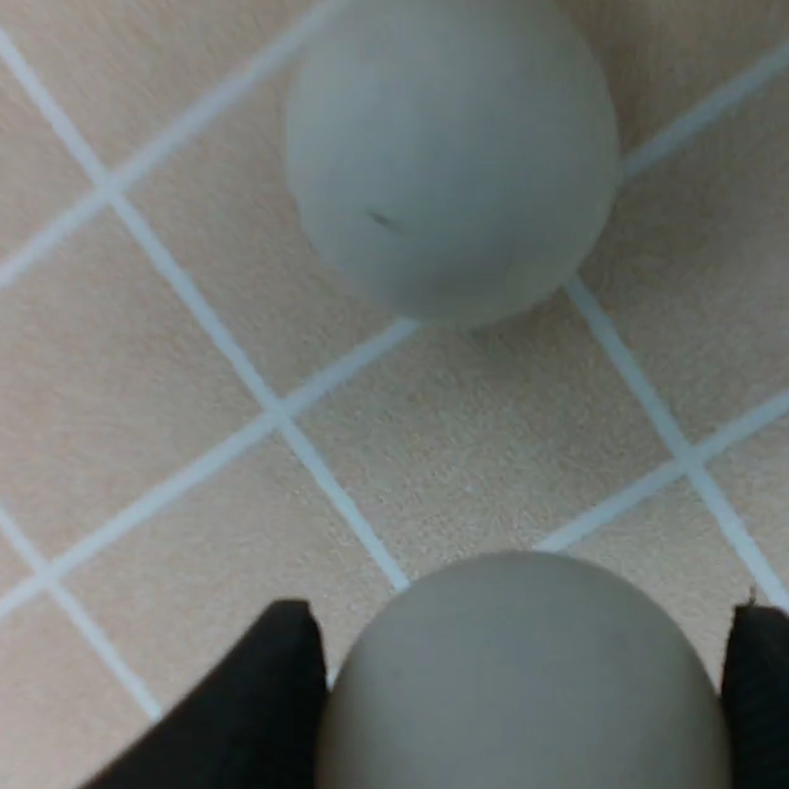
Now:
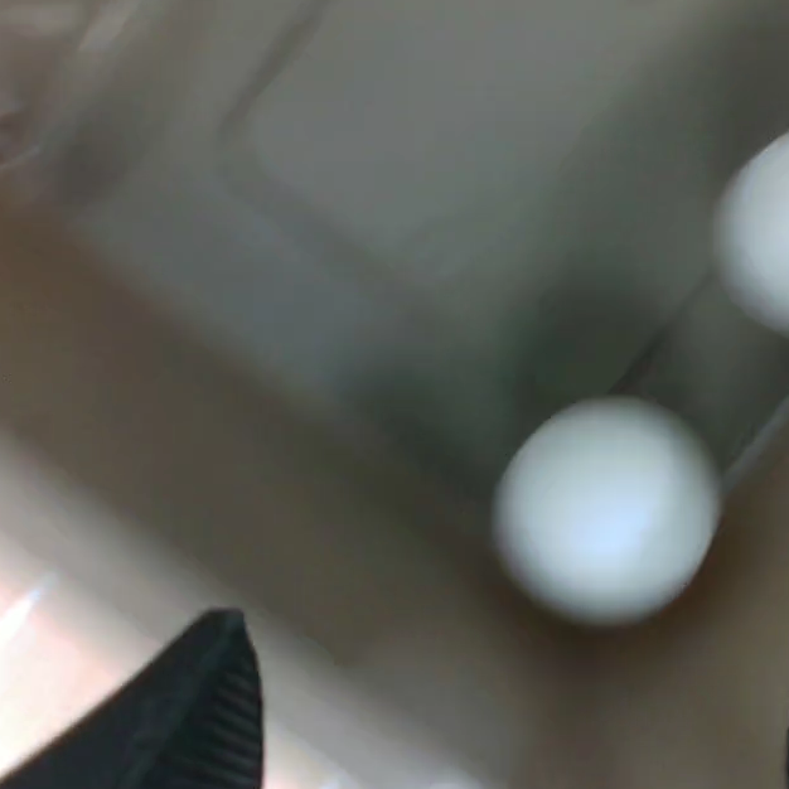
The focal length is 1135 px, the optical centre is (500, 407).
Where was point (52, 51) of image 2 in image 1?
out of view
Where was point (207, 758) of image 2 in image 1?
on the gripper
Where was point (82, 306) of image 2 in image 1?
out of view
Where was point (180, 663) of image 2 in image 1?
on the gripper
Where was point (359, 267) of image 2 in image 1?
out of view
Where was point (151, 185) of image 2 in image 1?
out of view
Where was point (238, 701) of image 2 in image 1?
on the gripper
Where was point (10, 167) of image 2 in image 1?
out of view
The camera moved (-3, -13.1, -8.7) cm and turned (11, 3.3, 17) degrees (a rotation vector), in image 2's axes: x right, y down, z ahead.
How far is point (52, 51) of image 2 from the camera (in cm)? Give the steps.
In image 1: out of view, so can't triangulate
Depth ≈ 23.1 cm
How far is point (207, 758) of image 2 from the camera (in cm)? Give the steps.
In image 1: it moves with the camera, so can't triangulate
Depth ≈ 10.1 cm
